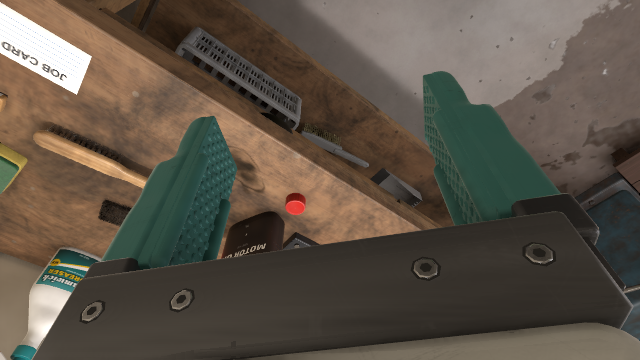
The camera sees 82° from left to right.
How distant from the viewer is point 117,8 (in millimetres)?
760

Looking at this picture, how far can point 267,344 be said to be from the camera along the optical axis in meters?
0.06

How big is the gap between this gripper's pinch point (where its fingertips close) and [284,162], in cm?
51.0

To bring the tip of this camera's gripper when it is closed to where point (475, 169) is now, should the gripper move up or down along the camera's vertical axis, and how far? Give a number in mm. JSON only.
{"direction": "down", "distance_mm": 20}

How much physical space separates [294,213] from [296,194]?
0.04 metres

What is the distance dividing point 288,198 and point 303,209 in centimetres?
3.5

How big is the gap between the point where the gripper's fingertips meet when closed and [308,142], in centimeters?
67.1

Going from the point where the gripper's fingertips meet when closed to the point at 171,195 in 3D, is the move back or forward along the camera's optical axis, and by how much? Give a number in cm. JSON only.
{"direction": "back", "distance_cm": 4.2}

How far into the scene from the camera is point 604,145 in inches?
66.44

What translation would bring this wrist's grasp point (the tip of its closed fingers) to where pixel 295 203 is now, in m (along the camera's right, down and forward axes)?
(-0.047, 0.067, 0.538)

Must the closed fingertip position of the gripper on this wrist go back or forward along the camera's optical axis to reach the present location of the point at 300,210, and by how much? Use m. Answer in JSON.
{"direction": "forward", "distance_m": 0.550}

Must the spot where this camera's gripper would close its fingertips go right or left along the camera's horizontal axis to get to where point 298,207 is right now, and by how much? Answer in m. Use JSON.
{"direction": "left", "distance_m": 0.042}

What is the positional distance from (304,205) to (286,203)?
0.112 feet

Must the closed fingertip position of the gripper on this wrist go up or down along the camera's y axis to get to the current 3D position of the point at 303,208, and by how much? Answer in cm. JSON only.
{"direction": "down", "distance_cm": 7.7}

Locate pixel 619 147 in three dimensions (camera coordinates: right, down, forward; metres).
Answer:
(1.384, -0.150, 1.695)

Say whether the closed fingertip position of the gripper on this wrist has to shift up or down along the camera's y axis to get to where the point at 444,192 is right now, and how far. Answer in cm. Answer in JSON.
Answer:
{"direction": "down", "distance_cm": 2.7}

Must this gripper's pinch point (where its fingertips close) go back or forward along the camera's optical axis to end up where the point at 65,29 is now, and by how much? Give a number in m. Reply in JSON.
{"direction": "forward", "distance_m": 0.361}

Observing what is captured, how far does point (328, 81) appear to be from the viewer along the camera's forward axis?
4.037ft

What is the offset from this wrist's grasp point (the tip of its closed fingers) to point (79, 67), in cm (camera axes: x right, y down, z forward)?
(-35.8, -14.4, 39.3)

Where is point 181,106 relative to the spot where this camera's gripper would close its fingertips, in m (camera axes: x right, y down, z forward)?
(-0.223, -0.095, 0.436)
